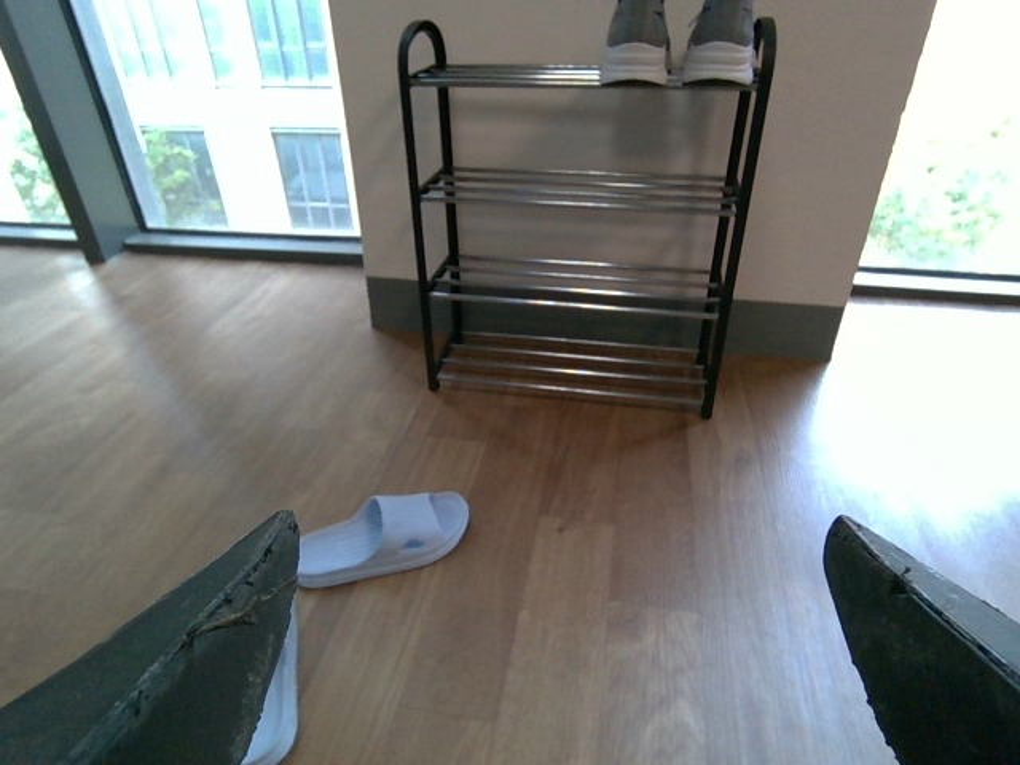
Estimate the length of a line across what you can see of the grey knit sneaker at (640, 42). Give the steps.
Real size ≈ 7.5 cm
Edge pixels: (608, 42), (668, 42)
Size in pixels = 668 − 608 = 60 px
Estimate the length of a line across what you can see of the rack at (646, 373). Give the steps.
Real size ≈ 51.8 cm
Edge pixels: (587, 67), (590, 396)
Size in pixels = √((590 − 587)² + (396 − 67)²) = 329 px
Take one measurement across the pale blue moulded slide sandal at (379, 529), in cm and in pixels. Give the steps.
Real size ≈ 10.2 cm
Edge pixels: (372, 497), (389, 573)
Size in pixels = √((389 − 372)² + (573 − 497)²) = 78 px
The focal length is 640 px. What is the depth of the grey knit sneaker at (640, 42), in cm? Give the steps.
Distance = focal length × real size / size in pixels = 640 × 7.5 / 60 = 80.0 cm
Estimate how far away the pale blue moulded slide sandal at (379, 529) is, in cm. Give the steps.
Distance = focal length × real size / size in pixels = 640 × 10.2 / 78 = 83.7 cm
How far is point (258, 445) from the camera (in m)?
0.984
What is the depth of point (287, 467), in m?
0.939
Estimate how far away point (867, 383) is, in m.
1.131
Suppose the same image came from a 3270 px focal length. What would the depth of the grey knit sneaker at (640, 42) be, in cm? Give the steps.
Distance = focal length × real size / size in pixels = 3270 × 7.5 / 60 = 408.8 cm
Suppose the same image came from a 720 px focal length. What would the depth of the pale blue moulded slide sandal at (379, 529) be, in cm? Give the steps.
Distance = focal length × real size / size in pixels = 720 × 10.2 / 78 = 94.2 cm
